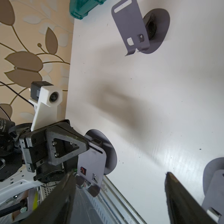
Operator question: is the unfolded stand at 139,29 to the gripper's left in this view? nope
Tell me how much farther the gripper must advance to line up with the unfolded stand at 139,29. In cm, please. About 19.4 cm.
